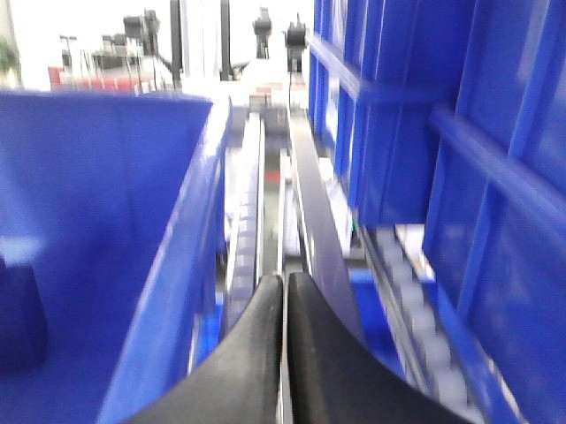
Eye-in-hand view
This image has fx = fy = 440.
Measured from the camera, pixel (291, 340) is 9.3 centimeters away.
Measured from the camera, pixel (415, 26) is 44.3 centimeters away.
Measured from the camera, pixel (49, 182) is 46.2 centimeters away.
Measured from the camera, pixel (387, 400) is 6.4 centimeters away.
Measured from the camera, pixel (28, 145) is 44.3 centimeters away.
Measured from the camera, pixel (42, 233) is 48.8 centimeters away.
